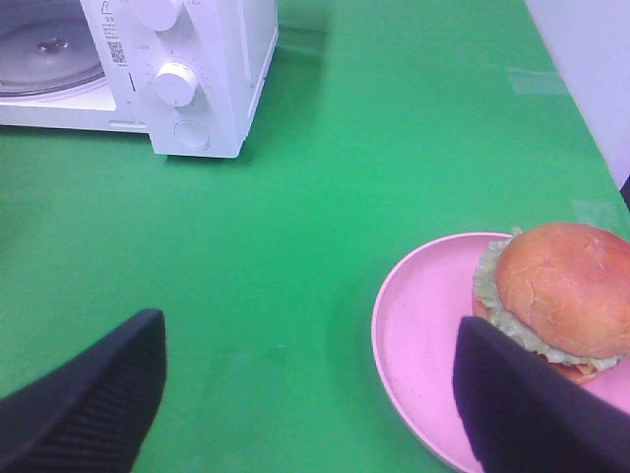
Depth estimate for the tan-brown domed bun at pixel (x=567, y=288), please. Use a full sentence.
The tan-brown domed bun at pixel (x=567, y=288) sits 32.0 cm from the camera.
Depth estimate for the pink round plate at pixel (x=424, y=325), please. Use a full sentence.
The pink round plate at pixel (x=424, y=325) sits 39.8 cm from the camera.
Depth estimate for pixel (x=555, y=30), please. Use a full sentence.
Pixel (x=555, y=30) sits 68.8 cm from the camera.
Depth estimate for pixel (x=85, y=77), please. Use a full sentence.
Pixel (x=85, y=77) sits 54.6 cm from the camera.
